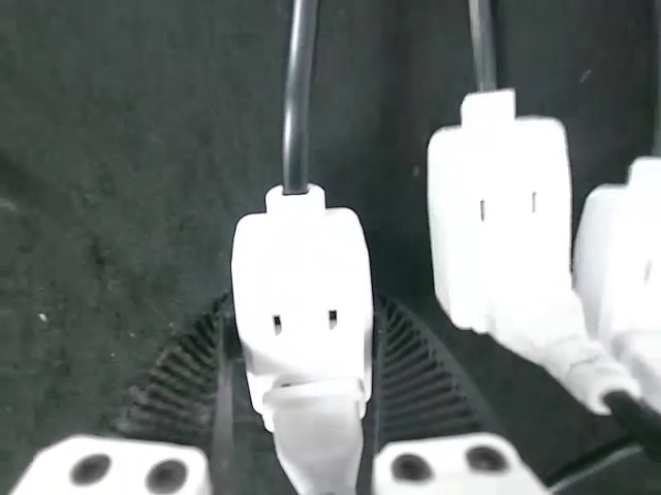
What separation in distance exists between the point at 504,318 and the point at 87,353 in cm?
12.7

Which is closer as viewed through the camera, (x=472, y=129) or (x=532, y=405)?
(x=472, y=129)

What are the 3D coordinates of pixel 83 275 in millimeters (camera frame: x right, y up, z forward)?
(-73, -11, 143)

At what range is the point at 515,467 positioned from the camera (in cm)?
7.3

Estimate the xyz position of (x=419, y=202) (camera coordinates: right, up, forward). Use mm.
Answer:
(26, 10, 129)

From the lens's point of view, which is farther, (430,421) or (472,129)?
(472,129)

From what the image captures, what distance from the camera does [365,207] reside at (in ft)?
0.428

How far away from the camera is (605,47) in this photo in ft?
0.373

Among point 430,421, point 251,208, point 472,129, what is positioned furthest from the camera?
point 251,208

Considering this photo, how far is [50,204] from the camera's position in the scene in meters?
0.137

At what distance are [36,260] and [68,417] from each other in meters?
0.056

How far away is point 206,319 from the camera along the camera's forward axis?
11.2 cm

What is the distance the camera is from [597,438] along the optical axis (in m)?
0.146

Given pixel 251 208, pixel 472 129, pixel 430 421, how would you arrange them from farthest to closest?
pixel 251 208 → pixel 472 129 → pixel 430 421

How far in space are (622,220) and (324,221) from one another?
0.070 m

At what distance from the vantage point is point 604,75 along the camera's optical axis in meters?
0.116

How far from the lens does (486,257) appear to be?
0.368 feet

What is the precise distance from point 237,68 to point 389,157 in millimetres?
46

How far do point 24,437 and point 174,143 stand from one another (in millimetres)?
120

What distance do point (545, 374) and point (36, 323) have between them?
15.9 cm

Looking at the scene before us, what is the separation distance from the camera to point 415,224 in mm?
131

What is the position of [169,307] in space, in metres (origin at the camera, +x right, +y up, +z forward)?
(-0.048, -0.021, 0.144)
